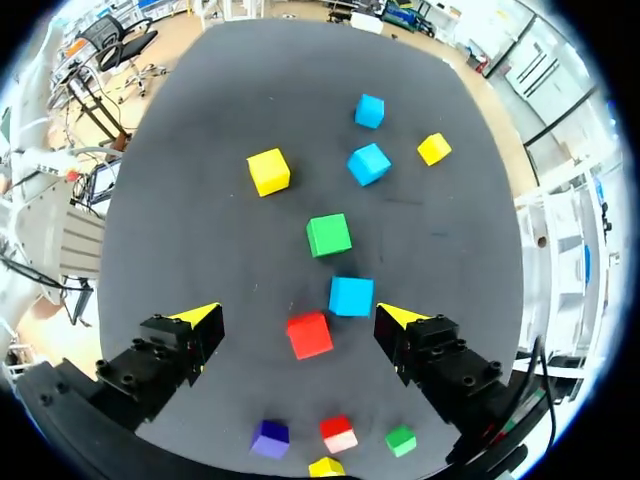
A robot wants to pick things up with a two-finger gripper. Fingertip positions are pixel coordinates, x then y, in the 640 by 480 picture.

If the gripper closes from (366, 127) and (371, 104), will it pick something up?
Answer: Yes

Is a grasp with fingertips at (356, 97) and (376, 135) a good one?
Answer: Yes

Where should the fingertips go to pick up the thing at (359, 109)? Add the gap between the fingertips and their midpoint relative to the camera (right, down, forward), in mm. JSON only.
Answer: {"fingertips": [[348, 108], [387, 122]], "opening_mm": 55, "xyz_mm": [78, -150, 232]}

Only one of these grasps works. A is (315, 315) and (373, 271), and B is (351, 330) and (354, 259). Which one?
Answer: B

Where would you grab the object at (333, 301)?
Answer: [[341, 319], [347, 270]]

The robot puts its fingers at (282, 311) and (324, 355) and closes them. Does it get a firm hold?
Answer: Yes

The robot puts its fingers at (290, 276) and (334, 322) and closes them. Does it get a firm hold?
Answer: No

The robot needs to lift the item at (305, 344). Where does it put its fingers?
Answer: [[306, 293], [310, 364]]

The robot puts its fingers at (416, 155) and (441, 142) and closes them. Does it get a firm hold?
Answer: Yes

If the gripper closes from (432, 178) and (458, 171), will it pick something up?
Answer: No

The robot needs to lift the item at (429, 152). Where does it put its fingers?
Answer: [[423, 136], [445, 166]]

